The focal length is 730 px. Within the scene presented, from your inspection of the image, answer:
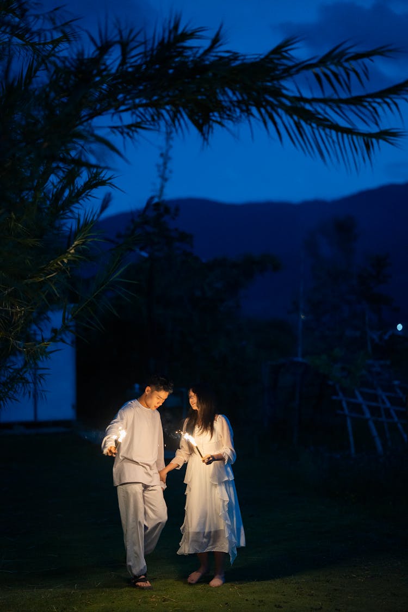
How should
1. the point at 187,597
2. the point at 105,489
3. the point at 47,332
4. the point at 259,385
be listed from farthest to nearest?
1. the point at 259,385
2. the point at 47,332
3. the point at 105,489
4. the point at 187,597

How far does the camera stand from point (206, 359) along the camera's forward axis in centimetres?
1897

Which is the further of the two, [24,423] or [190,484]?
[24,423]

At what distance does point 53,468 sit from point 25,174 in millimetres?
9502

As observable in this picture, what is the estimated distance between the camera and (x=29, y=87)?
3551 millimetres

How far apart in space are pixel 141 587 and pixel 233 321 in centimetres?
1405

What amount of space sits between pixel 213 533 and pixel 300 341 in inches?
992

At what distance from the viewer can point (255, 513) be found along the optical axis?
921cm

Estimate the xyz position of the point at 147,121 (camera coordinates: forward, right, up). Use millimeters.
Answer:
(4176, -323, 1062)

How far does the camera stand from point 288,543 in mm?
7586

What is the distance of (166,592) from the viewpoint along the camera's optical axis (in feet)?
17.9

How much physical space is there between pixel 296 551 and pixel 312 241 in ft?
143

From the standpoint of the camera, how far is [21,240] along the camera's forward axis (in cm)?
410

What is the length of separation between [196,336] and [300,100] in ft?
50.5

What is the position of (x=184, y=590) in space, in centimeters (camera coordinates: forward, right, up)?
(555, -15, -217)

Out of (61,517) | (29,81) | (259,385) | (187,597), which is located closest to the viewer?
(29,81)

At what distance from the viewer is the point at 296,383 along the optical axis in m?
17.3

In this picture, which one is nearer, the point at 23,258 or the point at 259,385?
the point at 23,258

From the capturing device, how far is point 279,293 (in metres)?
62.8

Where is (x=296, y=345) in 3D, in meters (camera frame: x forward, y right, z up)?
(42.03, 5.36, -2.30)

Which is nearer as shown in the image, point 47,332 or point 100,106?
point 100,106

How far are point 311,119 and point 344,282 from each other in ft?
122

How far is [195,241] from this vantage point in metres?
19.2
